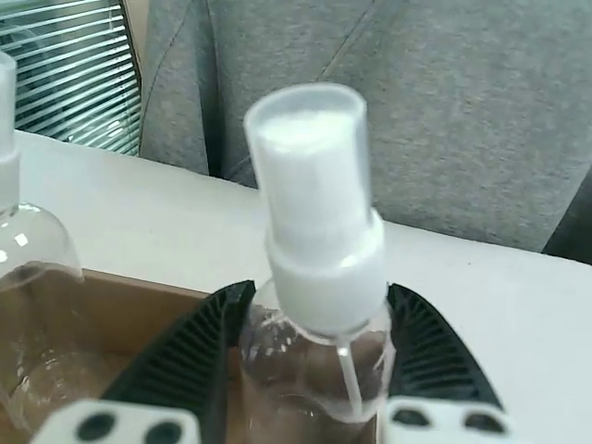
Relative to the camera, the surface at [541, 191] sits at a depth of 30.8cm.
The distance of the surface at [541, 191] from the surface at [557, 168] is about 1.9cm.
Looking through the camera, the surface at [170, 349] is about 9.4cm away.
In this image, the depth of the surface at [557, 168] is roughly 30.0cm.
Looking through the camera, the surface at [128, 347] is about 19.3cm away.
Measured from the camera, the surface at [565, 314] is 26.7cm away.
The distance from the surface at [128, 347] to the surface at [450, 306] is 18.8cm.
